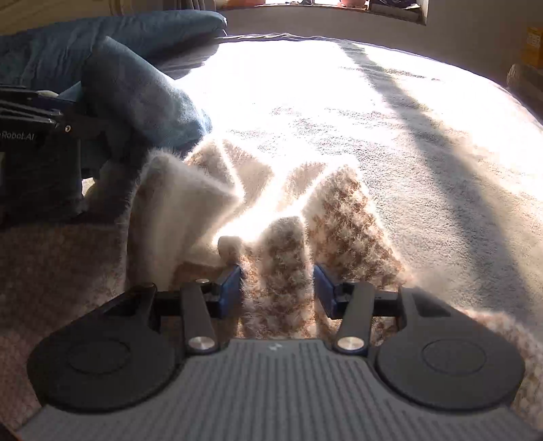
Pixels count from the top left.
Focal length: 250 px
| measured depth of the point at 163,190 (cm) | 12.1 |
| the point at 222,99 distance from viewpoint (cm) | 37.8 |
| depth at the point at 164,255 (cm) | 12.9 |
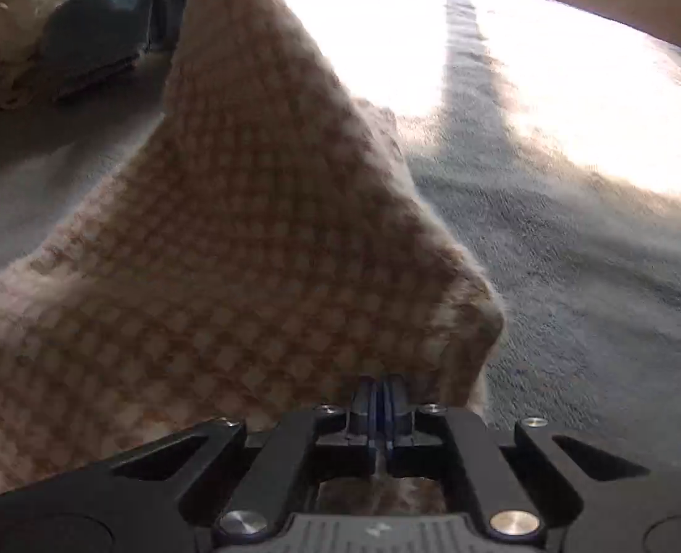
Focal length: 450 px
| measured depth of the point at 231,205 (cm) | 18.9 |
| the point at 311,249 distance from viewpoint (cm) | 17.2 |
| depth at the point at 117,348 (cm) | 15.1 |
